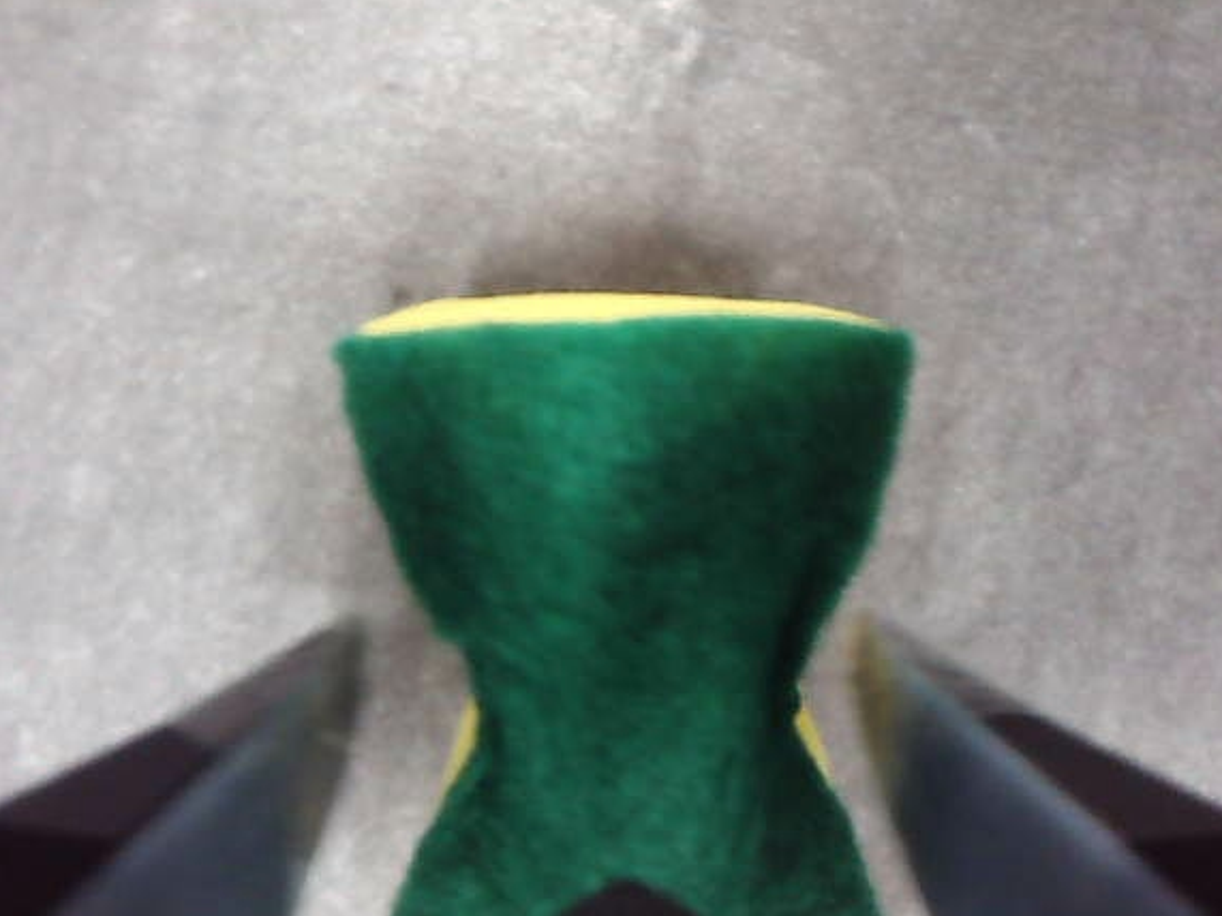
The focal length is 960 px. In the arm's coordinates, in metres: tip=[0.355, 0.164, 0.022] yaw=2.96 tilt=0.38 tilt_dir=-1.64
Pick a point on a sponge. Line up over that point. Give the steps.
Sponge: at (628, 478)
Where the gripper would land: (611, 637)
Offset right in the picture ≈ 0.002 m
Offset up in the picture ≈ 0.023 m
Picture right, in the arm's axes = (cos(yaw), sin(yaw)) = (cos(2.96), sin(2.96)) = (-0.984, 0.181)
Picture up, in the arm's axes = (-sin(yaw), cos(yaw)) = (-0.181, -0.984)
Move = offset right × picture right + offset up × picture up = 0.002 × (-0.984, 0.181) + 0.023 × (-0.181, -0.984) = (-0.006, -0.022) m
New position = tip + move = (0.355, 0.164) + (-0.006, -0.022) = (0.349, 0.142) m
Length of the move = √((-0.006)² + (-0.022)²) = 0.023 m
Lined up already (within 0.02 m)? 0.023 ≥ 0.02, so no
